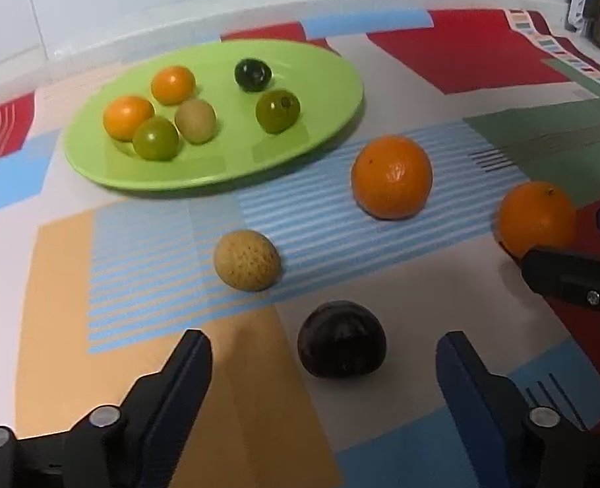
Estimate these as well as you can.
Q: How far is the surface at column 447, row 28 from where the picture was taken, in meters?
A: Around 0.396 meters.
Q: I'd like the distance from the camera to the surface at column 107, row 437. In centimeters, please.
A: Around 6.7 centimeters.
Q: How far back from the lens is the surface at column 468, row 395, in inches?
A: Around 3.3 inches.
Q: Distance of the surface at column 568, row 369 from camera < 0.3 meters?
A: Yes.
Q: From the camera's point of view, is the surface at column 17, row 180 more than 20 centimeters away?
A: Yes.
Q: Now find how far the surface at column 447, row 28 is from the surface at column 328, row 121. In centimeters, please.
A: Around 27.9 centimeters.
